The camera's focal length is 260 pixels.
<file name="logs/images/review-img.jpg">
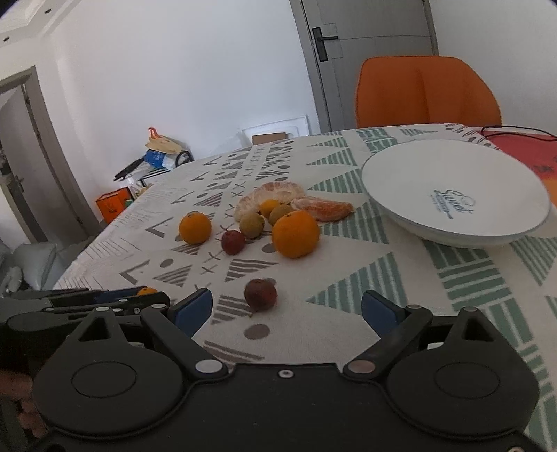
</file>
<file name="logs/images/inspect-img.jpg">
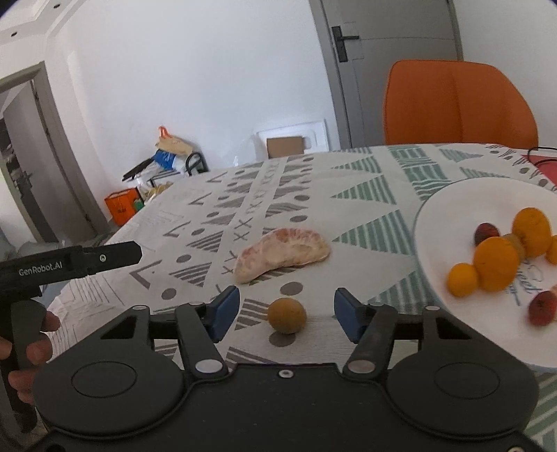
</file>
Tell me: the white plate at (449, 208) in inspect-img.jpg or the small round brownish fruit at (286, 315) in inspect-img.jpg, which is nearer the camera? The small round brownish fruit.
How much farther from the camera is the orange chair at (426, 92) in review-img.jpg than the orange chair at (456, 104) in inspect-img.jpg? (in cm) 9.8 cm.
